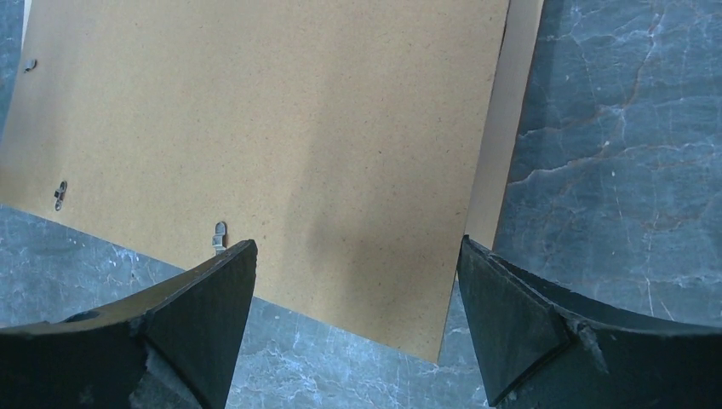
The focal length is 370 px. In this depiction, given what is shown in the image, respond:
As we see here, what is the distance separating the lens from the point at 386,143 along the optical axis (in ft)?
0.541

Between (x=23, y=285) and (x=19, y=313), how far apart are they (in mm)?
33

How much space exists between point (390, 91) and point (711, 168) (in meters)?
0.143

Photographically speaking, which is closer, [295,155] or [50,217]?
[295,155]

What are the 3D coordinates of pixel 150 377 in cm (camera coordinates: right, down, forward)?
(-4.2, 3.4, 7.3)

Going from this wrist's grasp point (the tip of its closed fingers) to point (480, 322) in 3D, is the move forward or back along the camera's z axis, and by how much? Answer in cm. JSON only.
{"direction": "back", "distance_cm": 3.1}

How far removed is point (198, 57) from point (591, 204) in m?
0.236

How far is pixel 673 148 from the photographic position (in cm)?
16.3

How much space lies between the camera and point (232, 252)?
0.124 m

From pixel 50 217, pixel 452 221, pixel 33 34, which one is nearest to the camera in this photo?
pixel 452 221

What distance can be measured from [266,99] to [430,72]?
9.0 centimetres

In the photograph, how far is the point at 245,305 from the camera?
0.132 metres

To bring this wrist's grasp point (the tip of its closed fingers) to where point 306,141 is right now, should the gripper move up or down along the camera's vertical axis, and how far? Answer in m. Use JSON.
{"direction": "up", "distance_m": 0.049}

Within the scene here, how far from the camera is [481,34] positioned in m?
0.152

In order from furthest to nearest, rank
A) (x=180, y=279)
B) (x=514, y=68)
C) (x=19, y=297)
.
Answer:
(x=19, y=297) → (x=514, y=68) → (x=180, y=279)

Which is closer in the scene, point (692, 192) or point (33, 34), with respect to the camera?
point (692, 192)

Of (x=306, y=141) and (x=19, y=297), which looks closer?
(x=306, y=141)

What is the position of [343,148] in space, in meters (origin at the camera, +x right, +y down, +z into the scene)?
(-0.007, -0.027, 0.174)

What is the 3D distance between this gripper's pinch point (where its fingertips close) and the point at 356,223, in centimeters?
2.0

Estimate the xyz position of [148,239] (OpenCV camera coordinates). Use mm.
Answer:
(-133, 21, 231)

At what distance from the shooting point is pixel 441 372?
0.206m

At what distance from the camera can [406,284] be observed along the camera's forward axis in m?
0.153

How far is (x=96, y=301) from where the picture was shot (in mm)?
334

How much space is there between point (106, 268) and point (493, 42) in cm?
35.4

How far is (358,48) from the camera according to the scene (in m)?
0.177

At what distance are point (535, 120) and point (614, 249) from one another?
0.072 meters

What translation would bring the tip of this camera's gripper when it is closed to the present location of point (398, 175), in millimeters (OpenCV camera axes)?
(19, -30, 11)
